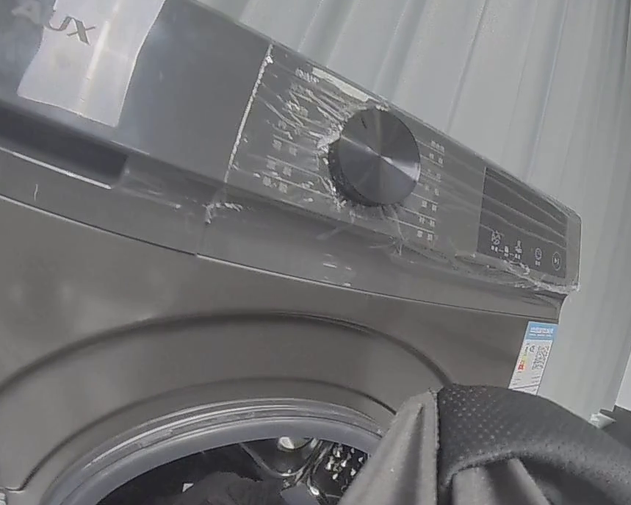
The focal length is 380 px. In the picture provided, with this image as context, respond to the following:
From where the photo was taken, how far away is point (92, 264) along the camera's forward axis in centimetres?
18.9

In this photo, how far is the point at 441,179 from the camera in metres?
0.26

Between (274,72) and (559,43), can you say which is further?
(559,43)

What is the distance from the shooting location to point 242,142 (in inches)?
7.82

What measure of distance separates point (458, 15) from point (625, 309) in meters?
1.83

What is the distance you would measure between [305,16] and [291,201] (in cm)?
66.8

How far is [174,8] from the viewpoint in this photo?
0.18 m

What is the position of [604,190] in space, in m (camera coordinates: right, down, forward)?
(1.237, -0.246, 1.323)

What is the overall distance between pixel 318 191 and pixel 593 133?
155.4 cm

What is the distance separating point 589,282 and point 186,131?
1741mm

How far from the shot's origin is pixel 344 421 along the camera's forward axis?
0.28 m

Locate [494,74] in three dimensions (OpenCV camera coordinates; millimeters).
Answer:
(493, -513, 934)

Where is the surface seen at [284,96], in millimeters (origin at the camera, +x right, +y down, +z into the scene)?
(-20, -86, 208)

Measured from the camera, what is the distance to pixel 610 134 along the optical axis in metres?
1.29

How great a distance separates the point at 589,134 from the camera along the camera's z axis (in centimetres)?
120.3

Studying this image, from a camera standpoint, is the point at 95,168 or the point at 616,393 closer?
the point at 95,168

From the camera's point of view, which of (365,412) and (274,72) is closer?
(274,72)

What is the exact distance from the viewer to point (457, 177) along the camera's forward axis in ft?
0.88

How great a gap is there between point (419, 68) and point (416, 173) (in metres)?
0.74

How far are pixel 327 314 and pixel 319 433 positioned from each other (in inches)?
3.58

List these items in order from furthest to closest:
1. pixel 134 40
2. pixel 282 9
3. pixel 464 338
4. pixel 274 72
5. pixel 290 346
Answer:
pixel 282 9, pixel 464 338, pixel 290 346, pixel 274 72, pixel 134 40

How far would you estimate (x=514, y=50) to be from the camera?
37.49 inches

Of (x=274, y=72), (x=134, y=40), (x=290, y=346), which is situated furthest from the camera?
(x=290, y=346)
